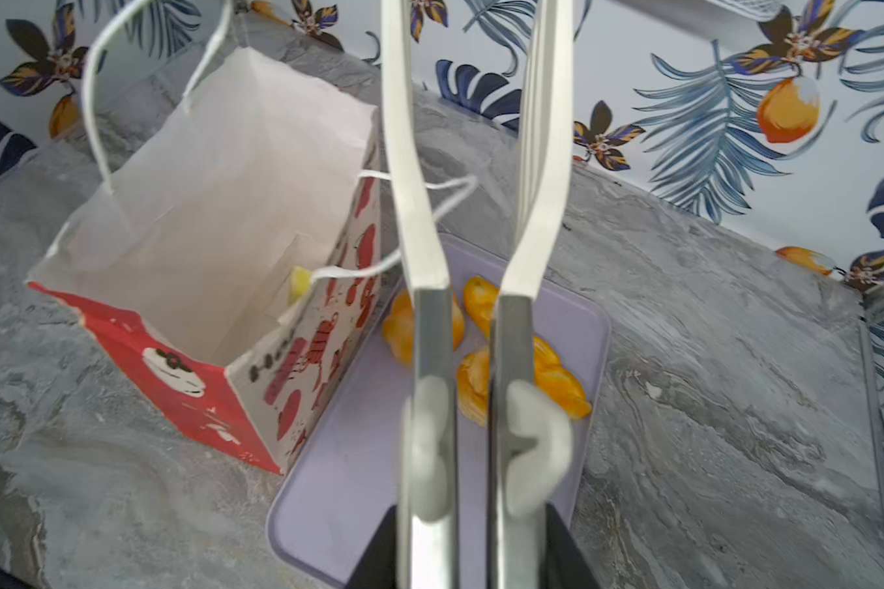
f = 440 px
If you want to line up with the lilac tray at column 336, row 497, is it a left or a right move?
Left.
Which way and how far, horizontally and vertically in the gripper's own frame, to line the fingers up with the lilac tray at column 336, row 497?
Left by 14.3 cm; down by 27.9 cm.
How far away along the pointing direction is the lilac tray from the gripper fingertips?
23.2 cm.
